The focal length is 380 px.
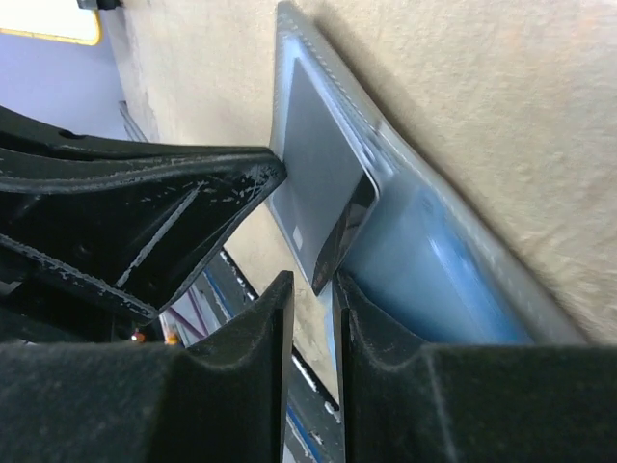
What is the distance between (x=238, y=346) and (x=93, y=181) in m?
0.086

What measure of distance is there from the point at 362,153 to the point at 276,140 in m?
0.059

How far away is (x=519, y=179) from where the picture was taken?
79mm

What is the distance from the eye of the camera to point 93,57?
0.603 metres

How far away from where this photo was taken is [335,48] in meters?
0.118

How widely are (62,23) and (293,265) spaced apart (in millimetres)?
448

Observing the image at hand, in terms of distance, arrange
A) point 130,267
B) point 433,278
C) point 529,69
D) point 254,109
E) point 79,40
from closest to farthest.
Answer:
point 529,69, point 433,278, point 130,267, point 254,109, point 79,40

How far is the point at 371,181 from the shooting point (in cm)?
11.7

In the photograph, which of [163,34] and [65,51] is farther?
[65,51]

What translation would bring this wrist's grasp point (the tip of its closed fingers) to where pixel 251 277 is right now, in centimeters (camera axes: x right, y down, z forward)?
(-4.6, 1.4, 13.0)

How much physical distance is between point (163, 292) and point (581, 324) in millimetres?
143

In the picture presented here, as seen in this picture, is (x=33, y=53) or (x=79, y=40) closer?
(x=79, y=40)

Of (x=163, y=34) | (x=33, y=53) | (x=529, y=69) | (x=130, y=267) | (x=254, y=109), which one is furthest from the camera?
(x=33, y=53)

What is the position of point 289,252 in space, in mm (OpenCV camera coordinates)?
(-13, 8, 202)

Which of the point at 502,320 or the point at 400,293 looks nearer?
the point at 502,320

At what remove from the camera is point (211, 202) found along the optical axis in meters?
0.152

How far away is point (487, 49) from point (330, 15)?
0.058 meters

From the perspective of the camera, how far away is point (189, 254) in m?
0.159

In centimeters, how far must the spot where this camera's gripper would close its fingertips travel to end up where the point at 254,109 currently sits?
9.1

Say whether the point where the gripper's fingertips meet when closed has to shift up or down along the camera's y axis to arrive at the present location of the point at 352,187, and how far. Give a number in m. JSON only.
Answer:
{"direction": "up", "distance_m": 0.032}

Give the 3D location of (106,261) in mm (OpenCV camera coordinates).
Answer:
(-79, 10, 143)

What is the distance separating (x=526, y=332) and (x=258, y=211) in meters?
0.166

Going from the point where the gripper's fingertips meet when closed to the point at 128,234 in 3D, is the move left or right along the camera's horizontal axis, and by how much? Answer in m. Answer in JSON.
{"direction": "left", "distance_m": 0.070}

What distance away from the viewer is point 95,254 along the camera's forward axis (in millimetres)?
141

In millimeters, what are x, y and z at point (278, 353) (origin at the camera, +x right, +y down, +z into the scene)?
(-9, 29, 93)

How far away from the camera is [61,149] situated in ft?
0.437

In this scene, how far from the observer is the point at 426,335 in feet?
0.384
